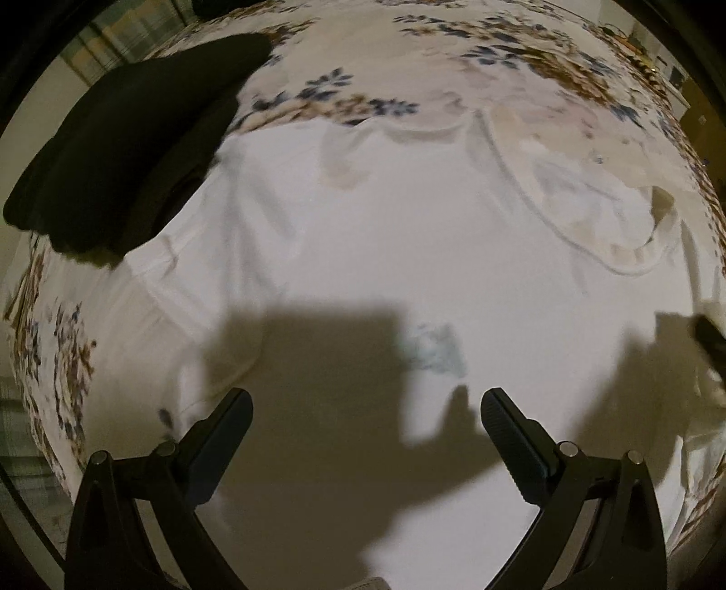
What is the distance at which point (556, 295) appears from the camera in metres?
0.151

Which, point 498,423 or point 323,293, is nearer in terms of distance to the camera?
point 498,423

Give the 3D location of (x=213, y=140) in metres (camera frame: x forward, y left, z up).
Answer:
(0.209, 0.145, 0.162)

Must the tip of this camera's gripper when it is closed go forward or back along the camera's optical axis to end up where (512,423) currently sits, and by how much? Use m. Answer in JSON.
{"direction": "back", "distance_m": 0.049}

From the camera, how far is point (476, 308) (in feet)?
0.514

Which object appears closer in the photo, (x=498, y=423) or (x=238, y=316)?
(x=498, y=423)

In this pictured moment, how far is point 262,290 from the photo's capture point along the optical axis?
0.181 m

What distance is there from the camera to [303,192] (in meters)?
0.189

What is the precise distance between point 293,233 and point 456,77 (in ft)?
0.805

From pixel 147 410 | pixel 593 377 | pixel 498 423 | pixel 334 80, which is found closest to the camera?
pixel 498 423

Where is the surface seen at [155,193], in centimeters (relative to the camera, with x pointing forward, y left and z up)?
(18.1, 18.2, 9.9)

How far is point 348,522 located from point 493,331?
151 mm

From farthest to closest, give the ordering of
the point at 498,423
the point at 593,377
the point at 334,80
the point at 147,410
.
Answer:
1. the point at 334,80
2. the point at 147,410
3. the point at 593,377
4. the point at 498,423

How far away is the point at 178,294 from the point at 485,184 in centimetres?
25.3

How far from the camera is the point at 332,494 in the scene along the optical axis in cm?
14.6

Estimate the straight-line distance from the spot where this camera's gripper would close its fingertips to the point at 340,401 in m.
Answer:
0.037

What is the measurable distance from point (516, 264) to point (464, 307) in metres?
0.047

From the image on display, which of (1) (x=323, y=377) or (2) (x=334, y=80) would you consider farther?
(2) (x=334, y=80)

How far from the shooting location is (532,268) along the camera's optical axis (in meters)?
0.157

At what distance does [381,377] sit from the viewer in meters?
0.157

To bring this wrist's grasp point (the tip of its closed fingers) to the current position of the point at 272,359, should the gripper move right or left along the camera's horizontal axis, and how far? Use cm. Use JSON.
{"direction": "left", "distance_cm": 5.7}

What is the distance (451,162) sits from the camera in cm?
18.4

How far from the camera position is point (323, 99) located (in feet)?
0.733

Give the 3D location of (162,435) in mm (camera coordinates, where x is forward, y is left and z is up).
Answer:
(170, 167, -107)

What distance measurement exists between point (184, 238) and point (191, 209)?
2.6cm

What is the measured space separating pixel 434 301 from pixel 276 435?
0.129 metres

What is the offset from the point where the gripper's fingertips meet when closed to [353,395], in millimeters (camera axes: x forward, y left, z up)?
(27, 5, -17)
